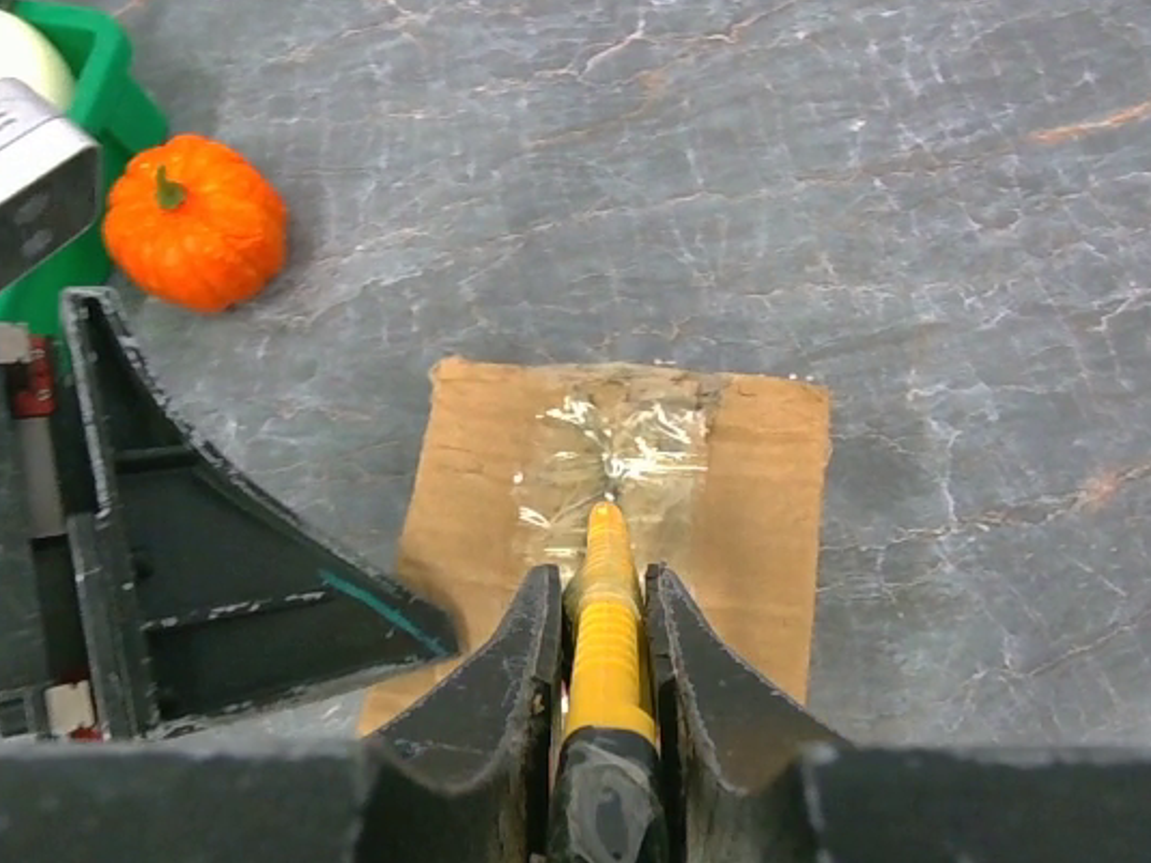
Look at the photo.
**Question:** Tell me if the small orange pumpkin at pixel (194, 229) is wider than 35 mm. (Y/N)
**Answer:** Y.

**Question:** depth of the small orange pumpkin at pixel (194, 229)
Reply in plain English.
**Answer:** I'd say 370 mm.

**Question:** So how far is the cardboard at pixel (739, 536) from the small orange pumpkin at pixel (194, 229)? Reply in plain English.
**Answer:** It comes to 293 mm.

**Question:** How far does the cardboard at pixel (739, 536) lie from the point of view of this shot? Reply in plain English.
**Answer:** Roughly 227 mm.

